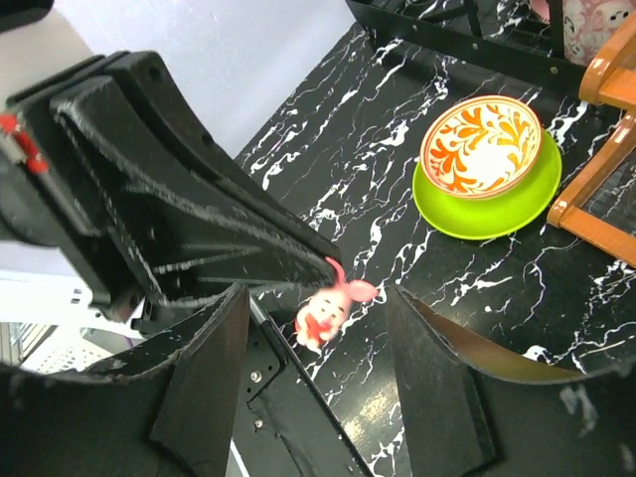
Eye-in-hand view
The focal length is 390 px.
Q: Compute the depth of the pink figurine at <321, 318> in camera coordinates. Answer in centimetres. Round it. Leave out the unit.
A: 19
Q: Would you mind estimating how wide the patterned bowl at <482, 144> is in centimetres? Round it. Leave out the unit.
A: 11
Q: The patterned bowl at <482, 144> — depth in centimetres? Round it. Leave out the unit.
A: 43
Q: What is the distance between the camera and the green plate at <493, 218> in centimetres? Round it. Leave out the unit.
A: 41
